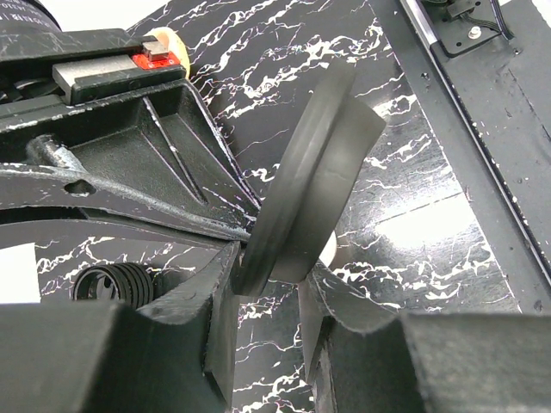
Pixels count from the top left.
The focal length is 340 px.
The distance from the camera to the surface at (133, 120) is 14 cm.
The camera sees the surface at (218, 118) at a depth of 53 cm.
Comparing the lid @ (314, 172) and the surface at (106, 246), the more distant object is the surface at (106, 246).
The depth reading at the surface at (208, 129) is 15 cm.
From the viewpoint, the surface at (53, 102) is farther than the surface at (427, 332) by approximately 8 cm.
